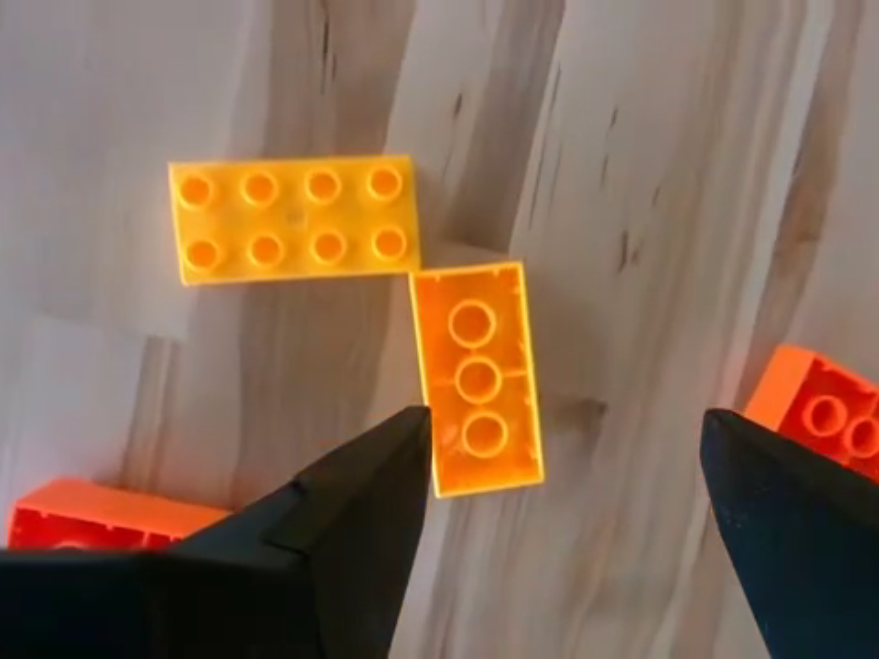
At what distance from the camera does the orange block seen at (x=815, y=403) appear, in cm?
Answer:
18.5 cm
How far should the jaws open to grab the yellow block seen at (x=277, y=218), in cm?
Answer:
3.1 cm
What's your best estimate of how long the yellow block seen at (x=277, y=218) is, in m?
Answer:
0.062 m
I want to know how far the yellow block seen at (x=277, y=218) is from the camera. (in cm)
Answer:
15.8 cm
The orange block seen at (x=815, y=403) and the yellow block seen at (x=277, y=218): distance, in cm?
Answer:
16.8 cm
